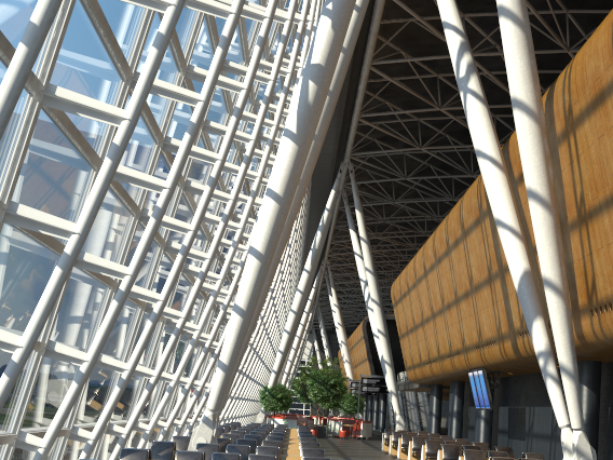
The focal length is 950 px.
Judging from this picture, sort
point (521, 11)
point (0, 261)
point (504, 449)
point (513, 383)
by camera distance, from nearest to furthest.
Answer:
point (0, 261) < point (521, 11) < point (504, 449) < point (513, 383)

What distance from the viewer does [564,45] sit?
37.3 m

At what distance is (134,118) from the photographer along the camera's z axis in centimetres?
890

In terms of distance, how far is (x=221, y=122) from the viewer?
775 inches

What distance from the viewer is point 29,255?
10.0 metres

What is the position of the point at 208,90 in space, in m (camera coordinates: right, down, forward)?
(-1.15, -1.62, 11.76)

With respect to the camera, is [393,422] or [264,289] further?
[393,422]

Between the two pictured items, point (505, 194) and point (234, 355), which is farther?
point (505, 194)

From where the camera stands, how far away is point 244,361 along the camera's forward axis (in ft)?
116

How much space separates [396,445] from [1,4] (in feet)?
94.6

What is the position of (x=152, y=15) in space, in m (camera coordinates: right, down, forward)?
(-1.82, -2.50, 11.97)

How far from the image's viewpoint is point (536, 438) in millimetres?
28109

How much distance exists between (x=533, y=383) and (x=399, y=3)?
13.1m

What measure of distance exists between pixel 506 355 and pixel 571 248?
7.54 m

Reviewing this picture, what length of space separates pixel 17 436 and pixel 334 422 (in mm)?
40823

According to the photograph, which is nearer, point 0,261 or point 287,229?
point 0,261

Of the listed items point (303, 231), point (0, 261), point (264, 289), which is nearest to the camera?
point (0, 261)

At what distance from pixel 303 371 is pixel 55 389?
40269 millimetres

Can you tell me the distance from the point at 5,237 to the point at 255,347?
2922cm

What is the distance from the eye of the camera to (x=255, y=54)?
14.7 meters

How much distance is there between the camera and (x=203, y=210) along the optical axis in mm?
14254

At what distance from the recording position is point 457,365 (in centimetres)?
3294

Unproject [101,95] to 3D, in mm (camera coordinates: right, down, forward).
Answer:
(-2267, -1458, 11059)
